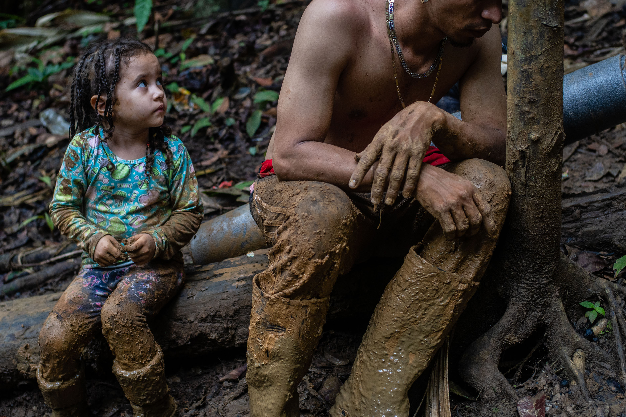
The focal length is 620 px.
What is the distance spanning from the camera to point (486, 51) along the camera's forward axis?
2.77 m

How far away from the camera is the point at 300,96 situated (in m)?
2.43

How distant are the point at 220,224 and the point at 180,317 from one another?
31.6 inches

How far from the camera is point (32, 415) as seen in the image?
9.83ft

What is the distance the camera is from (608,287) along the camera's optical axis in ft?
9.12

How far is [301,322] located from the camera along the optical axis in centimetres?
230

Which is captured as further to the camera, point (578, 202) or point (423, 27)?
point (578, 202)

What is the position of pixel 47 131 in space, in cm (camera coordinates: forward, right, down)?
(544, -241, -70)

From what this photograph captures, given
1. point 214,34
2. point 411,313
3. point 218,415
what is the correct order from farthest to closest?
point 214,34 → point 218,415 → point 411,313

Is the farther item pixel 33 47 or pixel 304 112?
pixel 33 47

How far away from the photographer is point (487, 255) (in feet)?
7.75

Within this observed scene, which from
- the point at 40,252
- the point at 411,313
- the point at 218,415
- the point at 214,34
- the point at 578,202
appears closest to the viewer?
the point at 411,313

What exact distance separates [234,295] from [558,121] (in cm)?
158

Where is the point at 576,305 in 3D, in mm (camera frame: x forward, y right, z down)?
(2817, 1137, 423)

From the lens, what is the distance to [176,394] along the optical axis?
2.96 metres

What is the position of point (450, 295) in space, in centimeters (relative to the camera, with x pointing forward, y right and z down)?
(234, 50, 32)

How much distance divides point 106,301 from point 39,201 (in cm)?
234

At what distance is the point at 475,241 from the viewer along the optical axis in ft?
7.69

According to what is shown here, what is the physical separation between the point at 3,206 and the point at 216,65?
2257 millimetres

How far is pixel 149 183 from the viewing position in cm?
282

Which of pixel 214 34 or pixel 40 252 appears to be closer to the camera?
pixel 40 252

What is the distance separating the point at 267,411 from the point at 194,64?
162 inches

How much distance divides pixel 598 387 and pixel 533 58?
4.31 ft
